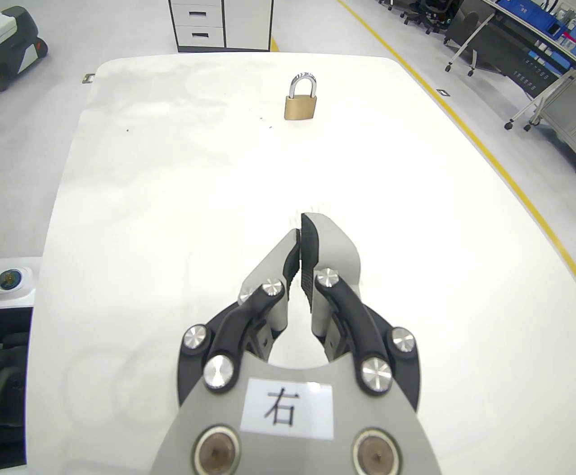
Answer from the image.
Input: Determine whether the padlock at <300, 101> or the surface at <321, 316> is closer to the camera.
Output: surface at <321, 316>
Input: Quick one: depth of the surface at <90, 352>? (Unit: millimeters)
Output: 157
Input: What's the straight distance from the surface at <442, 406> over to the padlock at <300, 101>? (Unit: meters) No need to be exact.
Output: 0.37
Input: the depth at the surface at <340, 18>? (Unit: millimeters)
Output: 2714
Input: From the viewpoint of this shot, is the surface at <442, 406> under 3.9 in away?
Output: no
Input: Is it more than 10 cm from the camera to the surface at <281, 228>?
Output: yes
